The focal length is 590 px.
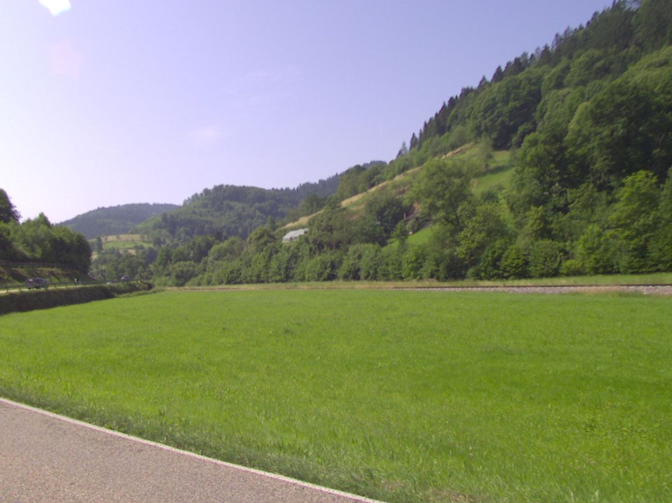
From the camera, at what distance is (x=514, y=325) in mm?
28590

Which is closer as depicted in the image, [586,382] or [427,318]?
[586,382]

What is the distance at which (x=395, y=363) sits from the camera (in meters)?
19.1

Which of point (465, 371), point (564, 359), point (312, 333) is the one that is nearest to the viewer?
point (465, 371)

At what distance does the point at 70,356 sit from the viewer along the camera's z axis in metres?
23.1

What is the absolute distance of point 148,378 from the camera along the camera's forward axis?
15.9 metres

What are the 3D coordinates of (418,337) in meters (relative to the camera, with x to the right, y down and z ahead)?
(3.39, 3.56, 25.89)

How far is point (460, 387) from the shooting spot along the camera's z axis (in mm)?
15229

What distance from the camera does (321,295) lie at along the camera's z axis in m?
62.5

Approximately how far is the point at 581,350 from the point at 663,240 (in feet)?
238

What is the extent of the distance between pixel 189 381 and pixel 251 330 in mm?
15802

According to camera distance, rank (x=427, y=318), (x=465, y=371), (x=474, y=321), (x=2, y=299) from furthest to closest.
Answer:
(x=2, y=299) → (x=427, y=318) → (x=474, y=321) → (x=465, y=371)

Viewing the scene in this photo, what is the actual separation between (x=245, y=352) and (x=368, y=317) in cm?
1447

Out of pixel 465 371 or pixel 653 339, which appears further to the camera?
pixel 653 339

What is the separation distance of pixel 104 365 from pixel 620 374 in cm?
1467

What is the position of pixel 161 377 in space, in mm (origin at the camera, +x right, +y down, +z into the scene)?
(-5025, 3540, 16484)

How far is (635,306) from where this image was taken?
31.8m

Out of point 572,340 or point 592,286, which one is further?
point 592,286

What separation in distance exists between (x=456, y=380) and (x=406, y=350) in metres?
5.72

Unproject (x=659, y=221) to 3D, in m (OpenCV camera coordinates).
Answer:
(42.55, -3.64, 87.78)

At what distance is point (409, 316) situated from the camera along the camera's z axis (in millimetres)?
35000

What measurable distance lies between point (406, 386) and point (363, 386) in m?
1.14

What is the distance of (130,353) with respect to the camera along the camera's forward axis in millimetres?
23613
